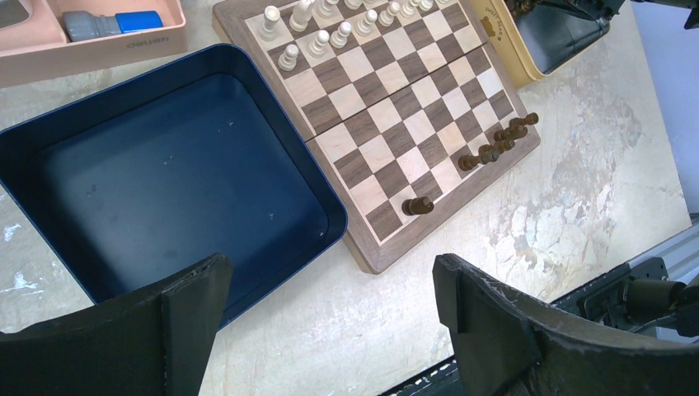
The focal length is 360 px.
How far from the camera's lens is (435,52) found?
39.6 cm

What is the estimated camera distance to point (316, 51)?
0.331 metres

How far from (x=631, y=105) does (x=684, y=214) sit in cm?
21.5

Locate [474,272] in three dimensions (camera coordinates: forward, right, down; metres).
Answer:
(0.117, 0.040, 0.024)

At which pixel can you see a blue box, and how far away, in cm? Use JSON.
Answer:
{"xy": [165, 165], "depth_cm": 29.9}

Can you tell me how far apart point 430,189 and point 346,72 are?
14.7cm

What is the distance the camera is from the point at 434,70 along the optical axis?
0.394 m

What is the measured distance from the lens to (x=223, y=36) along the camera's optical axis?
12.57 inches

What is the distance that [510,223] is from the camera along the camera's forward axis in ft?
1.468

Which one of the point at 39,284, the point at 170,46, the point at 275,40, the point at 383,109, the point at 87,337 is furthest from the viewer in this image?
the point at 383,109

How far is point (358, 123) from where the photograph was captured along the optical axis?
34.8cm

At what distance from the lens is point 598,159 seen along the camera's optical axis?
531mm

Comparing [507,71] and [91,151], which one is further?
[507,71]

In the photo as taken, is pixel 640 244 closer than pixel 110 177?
No

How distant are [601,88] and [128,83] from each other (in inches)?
25.07

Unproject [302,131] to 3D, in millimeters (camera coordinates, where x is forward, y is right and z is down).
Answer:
(325, -48, -64)

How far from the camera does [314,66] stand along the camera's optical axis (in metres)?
0.337

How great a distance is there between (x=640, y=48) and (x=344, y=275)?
66.2cm
